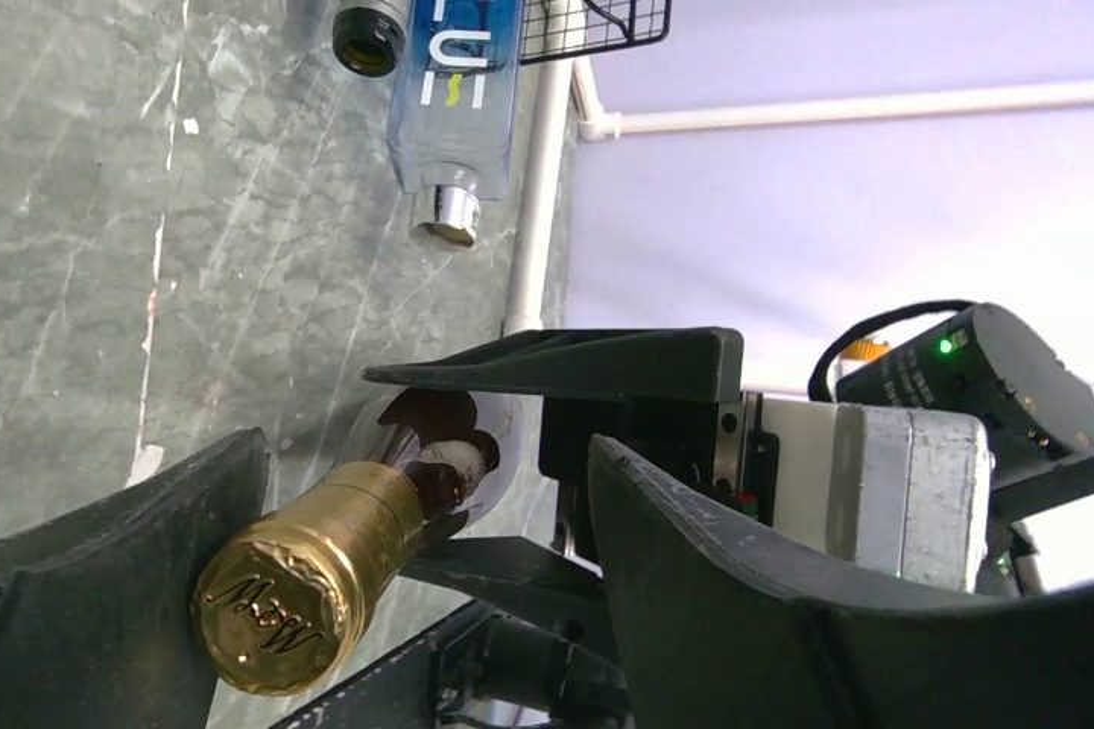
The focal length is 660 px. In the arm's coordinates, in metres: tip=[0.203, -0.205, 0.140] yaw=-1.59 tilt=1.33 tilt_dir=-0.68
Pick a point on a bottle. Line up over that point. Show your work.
Bottle: pixel (456, 75)
Going straight down, the gripper lands at: (36, 418)
Error right in the picture ≈ 0.160 m
Error up in the picture ≈ 0.157 m
Picture right, in the arm's axes = (cos(yaw), sin(yaw)) = (cos(-1.59), sin(-1.59)) = (-0.019, -1.000)
Picture up, in the arm's axes = (-sin(yaw), cos(yaw)) = (1.000, -0.019)
Move = error right · picture right + error up · picture up = 0.160 · (-0.019, -1.000) + 0.157 · (1.000, -0.019) = (0.154, -0.163) m
Goal = tip + move = (0.203, -0.205) + (0.154, -0.163) = (0.357, -0.368) m
Distance to move = √(0.154² + (-0.163)²) = 0.224 m
Lined up to begin with (within 0.02 m)? 0.224 ≥ 0.02, so no
